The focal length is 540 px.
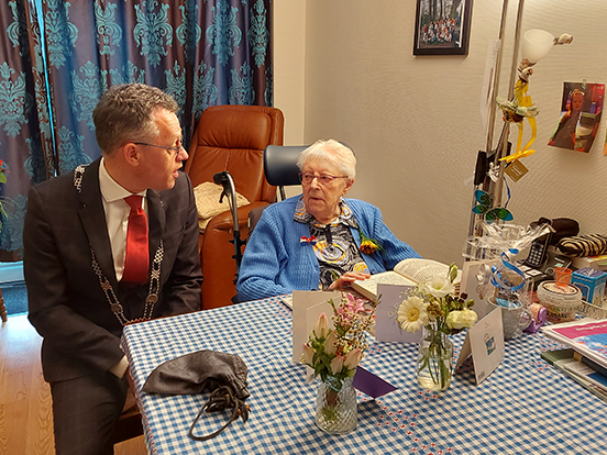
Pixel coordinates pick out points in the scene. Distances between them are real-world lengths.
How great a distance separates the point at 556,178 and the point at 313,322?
129 cm

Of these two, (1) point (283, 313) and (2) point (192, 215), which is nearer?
(1) point (283, 313)

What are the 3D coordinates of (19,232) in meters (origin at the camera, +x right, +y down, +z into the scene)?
(-1.83, 0.03, 3.41)

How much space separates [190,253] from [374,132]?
1.45 meters

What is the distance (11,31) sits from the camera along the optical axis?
3.10 metres

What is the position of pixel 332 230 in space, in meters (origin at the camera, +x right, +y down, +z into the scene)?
(0.11, 0.01, 2.05)

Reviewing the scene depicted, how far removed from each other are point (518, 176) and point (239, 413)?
1017 mm

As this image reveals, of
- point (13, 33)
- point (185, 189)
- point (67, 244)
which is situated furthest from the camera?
point (13, 33)

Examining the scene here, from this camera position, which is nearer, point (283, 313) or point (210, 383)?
point (210, 383)

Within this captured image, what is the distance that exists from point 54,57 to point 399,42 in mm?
2070

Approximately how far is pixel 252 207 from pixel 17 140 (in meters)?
1.54

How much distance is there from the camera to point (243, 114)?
137 inches

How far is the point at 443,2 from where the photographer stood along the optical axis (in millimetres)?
2366

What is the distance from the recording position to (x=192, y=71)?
142 inches

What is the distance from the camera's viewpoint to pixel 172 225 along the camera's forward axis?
1.82m

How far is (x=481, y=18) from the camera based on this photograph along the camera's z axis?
2212 millimetres

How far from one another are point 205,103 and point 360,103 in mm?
1150

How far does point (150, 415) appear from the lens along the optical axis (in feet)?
3.41

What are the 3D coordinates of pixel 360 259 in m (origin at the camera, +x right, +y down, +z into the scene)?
(0.21, 0.12, 2.06)

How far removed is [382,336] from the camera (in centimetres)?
135

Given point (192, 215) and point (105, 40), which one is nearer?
point (192, 215)

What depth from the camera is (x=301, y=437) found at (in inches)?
39.2

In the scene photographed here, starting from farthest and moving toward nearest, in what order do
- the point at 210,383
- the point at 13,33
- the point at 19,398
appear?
the point at 13,33 > the point at 19,398 > the point at 210,383
